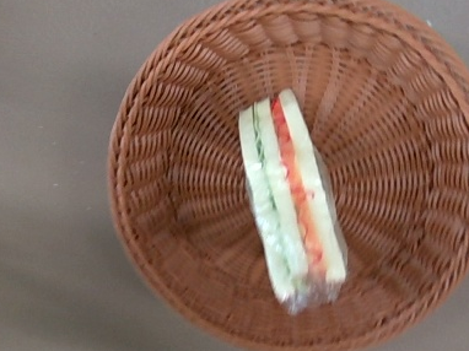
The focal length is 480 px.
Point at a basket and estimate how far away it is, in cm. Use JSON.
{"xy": [170, 181], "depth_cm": 41.5}
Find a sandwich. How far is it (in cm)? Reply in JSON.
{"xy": [289, 211], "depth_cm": 31.6}
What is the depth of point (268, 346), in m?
0.416
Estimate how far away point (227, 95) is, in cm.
37.6
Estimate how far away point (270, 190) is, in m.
0.326
